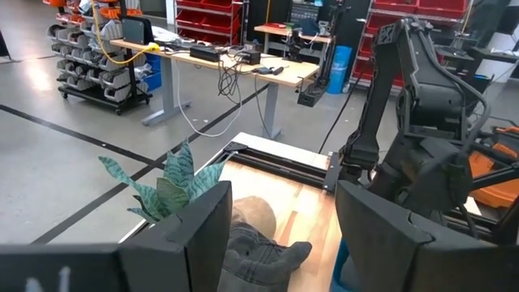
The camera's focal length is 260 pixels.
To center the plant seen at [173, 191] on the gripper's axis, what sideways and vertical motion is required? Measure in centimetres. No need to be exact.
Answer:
Move 14 cm to the left and 13 cm down.
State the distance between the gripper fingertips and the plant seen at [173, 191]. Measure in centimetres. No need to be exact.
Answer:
That's about 30 cm.
